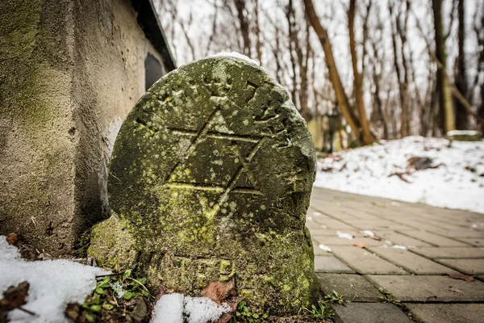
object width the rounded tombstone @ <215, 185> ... 50.9 cm
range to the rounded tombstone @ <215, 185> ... 63.2 cm
